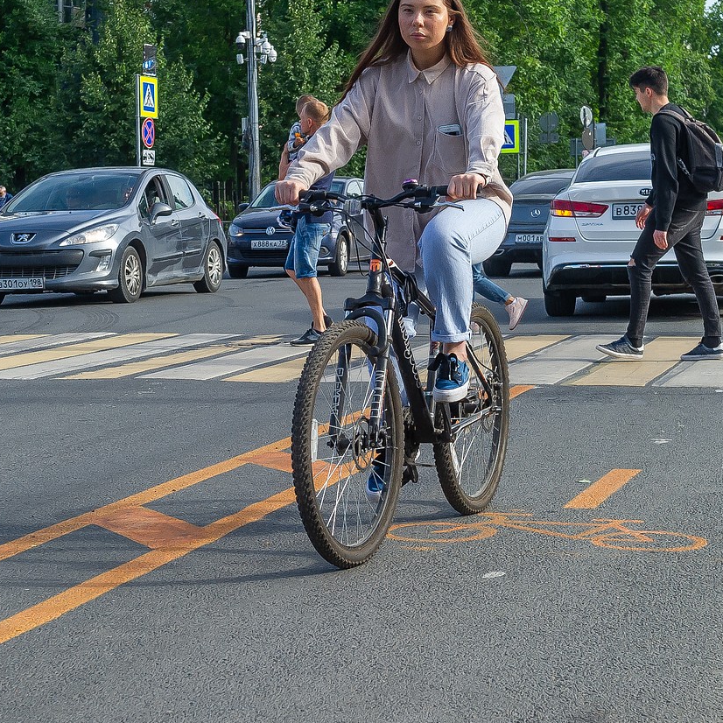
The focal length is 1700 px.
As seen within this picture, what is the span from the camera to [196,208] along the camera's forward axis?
21.3 meters

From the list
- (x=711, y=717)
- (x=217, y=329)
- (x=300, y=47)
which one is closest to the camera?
(x=711, y=717)

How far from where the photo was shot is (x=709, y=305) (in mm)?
11977

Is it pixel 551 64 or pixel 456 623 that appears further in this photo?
pixel 551 64

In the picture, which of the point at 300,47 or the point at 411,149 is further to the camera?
the point at 300,47

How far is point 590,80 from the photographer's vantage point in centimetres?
6258

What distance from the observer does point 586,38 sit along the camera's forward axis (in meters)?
59.1

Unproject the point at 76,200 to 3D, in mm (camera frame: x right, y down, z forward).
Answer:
(-3319, -1881, 19834)

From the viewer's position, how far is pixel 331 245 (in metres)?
25.1

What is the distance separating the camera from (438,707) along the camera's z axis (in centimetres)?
405

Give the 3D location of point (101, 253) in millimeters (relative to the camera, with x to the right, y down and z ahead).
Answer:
(-2866, -1190, 18737)

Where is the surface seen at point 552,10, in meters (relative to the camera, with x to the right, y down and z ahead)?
(5.98, -10.98, 53.13)

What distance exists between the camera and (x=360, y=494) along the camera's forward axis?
18.4 feet

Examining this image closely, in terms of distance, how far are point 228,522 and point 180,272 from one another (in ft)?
47.4

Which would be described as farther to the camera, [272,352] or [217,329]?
[217,329]

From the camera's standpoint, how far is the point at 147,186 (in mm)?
20252

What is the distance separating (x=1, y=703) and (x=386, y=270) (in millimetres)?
2185

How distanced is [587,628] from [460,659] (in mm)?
503

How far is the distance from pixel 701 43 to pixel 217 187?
27.7 m

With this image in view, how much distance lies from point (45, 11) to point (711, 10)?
3119 cm

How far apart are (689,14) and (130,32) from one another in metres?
25.5

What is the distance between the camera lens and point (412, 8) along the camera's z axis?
5980 mm

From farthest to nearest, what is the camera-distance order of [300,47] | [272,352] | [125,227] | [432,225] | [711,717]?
[300,47] > [125,227] > [272,352] > [432,225] > [711,717]
